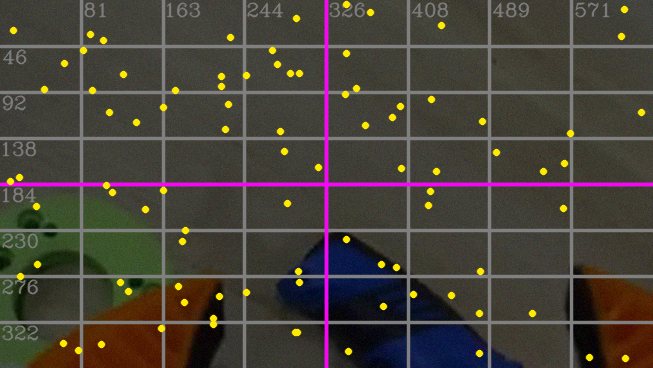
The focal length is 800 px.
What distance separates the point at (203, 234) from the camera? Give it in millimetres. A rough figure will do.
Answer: approx. 369 millimeters
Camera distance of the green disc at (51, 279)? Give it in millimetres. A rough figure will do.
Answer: approx. 342 millimeters
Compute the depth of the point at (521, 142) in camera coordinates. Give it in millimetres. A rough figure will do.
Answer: approx. 434 millimeters
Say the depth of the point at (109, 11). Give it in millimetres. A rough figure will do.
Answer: approx. 398 millimeters
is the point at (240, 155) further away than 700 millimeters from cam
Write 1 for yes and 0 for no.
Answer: 0
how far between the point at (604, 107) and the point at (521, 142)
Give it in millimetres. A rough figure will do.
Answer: approx. 63 millimeters
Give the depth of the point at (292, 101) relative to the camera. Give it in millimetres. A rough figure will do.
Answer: approx. 406 millimeters
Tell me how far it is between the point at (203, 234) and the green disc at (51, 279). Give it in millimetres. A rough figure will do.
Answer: approx. 68 millimeters
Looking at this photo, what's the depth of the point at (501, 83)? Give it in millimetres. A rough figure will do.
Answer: approx. 445 millimeters
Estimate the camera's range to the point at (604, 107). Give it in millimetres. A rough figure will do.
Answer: approx. 458 millimeters
